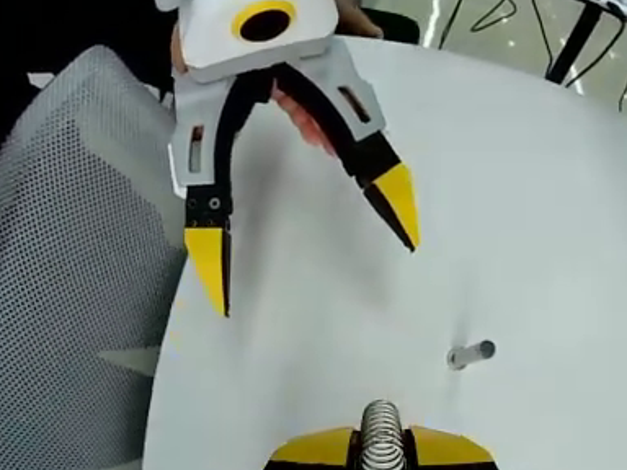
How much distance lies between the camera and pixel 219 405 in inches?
8.99

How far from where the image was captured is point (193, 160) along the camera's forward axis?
17.4 cm

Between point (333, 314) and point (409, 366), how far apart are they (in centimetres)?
6.7

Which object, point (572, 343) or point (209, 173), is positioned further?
point (572, 343)

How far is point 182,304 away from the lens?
26.8cm

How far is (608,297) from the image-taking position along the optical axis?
0.227 m

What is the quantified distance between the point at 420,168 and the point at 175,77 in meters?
0.220

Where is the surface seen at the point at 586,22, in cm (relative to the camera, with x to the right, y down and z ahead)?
(49.1, -44.6, 41.5)

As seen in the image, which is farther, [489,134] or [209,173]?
[489,134]

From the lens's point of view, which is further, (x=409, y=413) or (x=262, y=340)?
(x=262, y=340)

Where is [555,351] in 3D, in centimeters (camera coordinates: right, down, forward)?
(19.2, 9.0, 21.5)

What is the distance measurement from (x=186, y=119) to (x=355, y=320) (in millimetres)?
176

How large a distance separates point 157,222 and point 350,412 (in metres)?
0.224

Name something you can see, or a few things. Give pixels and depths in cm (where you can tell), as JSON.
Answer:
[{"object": "spring", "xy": [384, 441], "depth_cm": 10.0}, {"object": "grey mesh chair", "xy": [48, 319]}, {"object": "bare pin", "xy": [471, 356], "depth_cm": 18.2}]

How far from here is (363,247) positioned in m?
0.272

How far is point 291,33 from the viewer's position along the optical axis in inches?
5.76

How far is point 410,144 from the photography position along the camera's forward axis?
1.034ft

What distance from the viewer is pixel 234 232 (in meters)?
0.290
